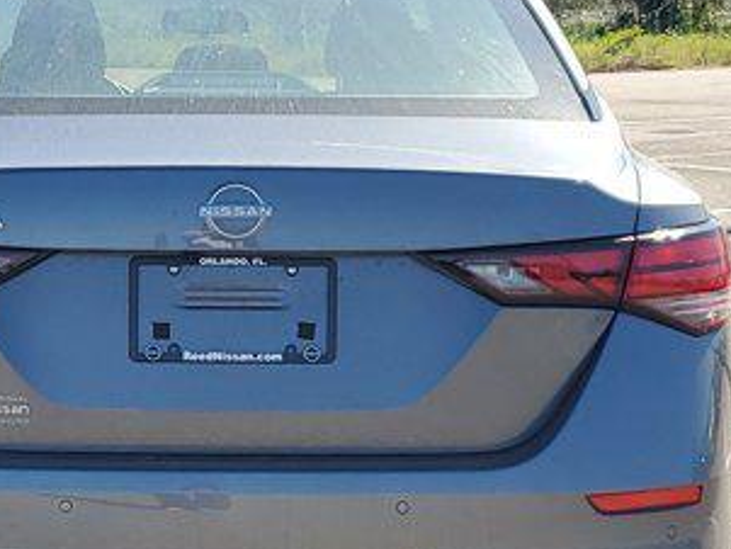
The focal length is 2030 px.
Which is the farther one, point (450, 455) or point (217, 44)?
point (217, 44)

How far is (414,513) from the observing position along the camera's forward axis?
349 cm

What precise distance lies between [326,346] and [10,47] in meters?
1.26

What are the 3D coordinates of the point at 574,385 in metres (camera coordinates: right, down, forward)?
(0.37, 0.19, 3.60)

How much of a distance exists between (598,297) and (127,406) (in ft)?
2.77

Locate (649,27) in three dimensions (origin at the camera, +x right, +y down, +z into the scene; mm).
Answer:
(5458, -4743, 40080)

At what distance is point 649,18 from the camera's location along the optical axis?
131 ft

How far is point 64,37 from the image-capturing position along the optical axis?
4.38 meters

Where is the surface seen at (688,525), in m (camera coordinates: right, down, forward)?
(0.58, 0.45, 3.69)

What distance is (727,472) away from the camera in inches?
149

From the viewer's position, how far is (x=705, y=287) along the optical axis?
3731mm

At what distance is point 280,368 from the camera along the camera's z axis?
3.50m

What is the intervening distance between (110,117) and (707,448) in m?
1.26

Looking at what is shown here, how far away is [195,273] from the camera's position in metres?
3.48

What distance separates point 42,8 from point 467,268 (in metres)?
1.42

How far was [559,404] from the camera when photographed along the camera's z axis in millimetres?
3594

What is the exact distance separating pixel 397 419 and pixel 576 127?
2.59 ft

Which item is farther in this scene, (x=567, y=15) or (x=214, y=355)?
(x=567, y=15)

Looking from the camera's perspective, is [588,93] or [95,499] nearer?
[95,499]

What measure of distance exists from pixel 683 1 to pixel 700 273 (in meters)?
37.0

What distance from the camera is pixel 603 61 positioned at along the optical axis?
32.3 metres

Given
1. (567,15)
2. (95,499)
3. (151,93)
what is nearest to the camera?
(95,499)

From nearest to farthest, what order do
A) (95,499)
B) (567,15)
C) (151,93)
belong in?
1. (95,499)
2. (151,93)
3. (567,15)
